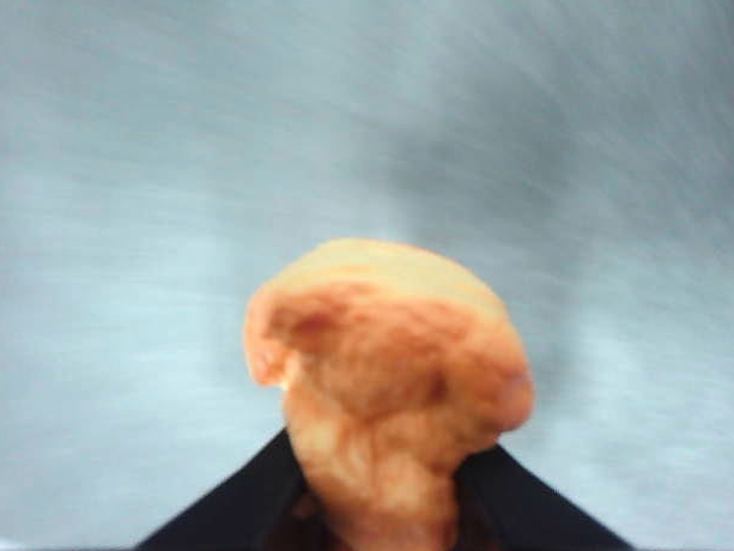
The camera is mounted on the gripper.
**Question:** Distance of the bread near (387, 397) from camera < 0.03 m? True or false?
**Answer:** false

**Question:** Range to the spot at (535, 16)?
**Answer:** 0.144 m

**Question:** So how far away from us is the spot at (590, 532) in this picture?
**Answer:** 0.068 m

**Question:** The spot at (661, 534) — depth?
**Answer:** 0.172 m

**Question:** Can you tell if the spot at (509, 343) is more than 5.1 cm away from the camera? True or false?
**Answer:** true

